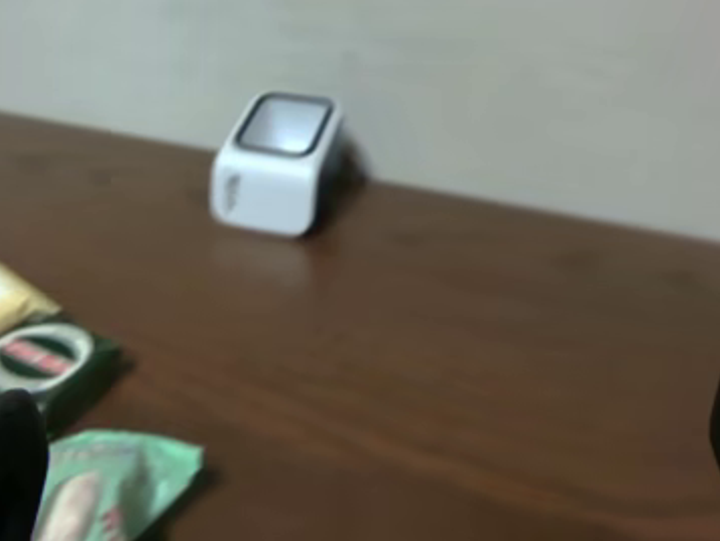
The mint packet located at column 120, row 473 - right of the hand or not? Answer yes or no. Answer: No
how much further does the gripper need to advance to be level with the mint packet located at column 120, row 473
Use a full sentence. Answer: In the gripper's forward direction, the gap from the tips to the mint packet located at column 120, row 473 measures 13.0 cm.
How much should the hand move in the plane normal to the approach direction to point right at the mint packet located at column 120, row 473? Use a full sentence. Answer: The in-plane displacement from the gripper axis to the mint packet located at column 120, row 473 amounts to 10.4 cm left and 14.8 cm down.
